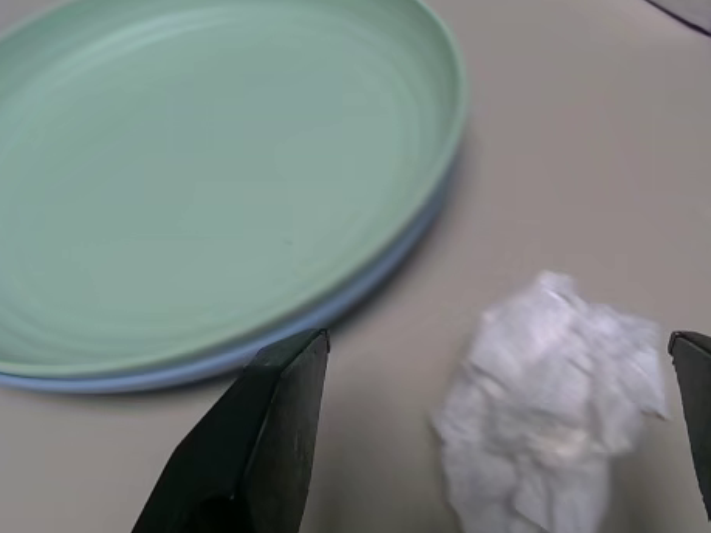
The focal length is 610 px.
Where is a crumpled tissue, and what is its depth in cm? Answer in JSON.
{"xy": [558, 425], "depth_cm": 14.6}
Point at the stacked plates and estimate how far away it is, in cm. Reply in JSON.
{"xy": [180, 186], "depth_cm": 20.7}
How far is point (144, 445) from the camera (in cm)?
16.5
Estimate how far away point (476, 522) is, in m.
0.15
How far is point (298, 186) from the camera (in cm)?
20.3
